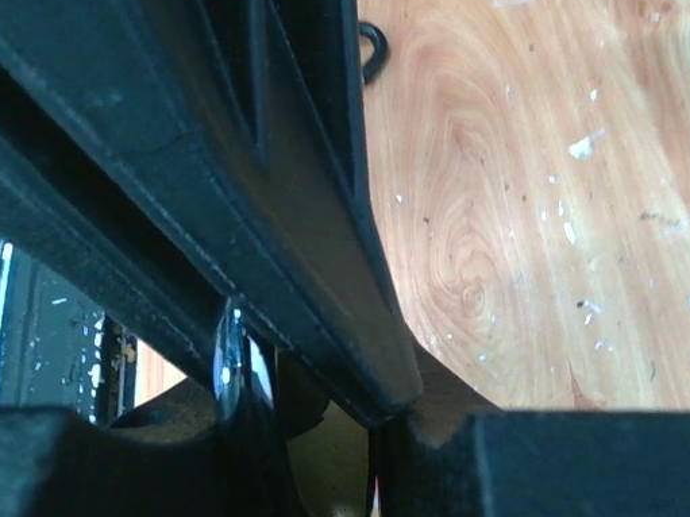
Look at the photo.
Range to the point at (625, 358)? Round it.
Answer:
about 22 cm
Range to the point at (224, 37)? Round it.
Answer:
about 6 cm
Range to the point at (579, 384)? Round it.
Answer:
about 23 cm
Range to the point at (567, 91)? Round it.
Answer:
about 27 cm
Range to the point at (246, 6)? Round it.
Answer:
about 6 cm
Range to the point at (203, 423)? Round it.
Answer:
about 7 cm
